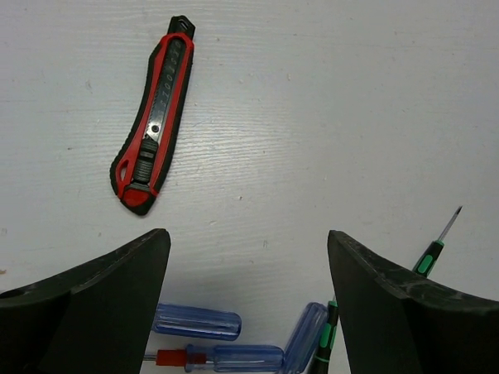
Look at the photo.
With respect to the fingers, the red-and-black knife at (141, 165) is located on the left.
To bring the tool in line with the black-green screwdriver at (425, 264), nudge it right.
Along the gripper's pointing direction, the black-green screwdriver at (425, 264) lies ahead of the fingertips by 71 mm.
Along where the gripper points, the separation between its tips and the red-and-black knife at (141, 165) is 91 mm.
